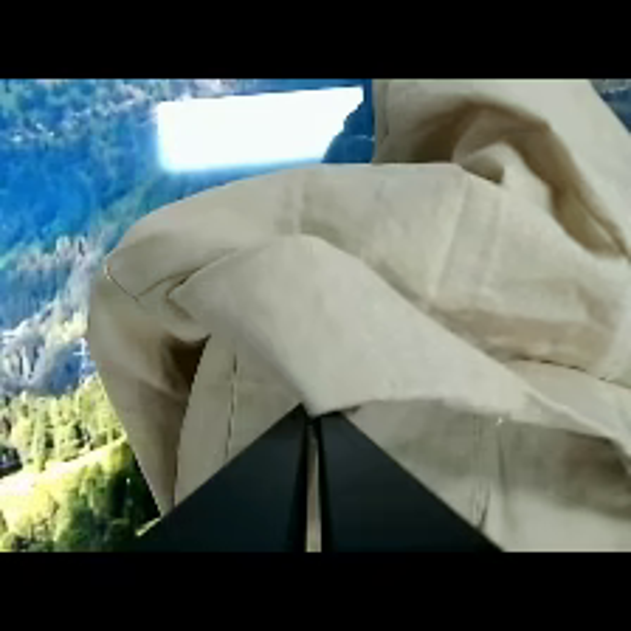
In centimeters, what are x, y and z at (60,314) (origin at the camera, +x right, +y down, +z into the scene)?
(-11.4, -0.6, 32.9)

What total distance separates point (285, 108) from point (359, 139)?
4.3 cm

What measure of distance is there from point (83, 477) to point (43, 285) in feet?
0.311

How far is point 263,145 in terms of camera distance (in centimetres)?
35.7

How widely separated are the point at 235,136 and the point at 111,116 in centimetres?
6.3

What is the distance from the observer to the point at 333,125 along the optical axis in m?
0.366

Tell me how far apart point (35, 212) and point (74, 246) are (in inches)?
0.99

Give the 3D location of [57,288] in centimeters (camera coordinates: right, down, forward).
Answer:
(-11.5, -1.9, 33.0)

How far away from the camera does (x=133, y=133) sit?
0.344 metres

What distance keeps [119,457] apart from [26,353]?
0.067 metres

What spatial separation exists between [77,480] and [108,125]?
0.177 m

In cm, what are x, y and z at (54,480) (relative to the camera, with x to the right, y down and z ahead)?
(-11.4, 7.3, 32.2)

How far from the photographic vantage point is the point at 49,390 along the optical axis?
32.5 cm

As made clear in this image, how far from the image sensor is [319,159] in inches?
14.28

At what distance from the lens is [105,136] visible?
341 millimetres

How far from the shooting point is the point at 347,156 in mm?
366

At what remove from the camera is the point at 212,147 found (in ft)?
1.154

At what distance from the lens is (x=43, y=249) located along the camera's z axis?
331 mm
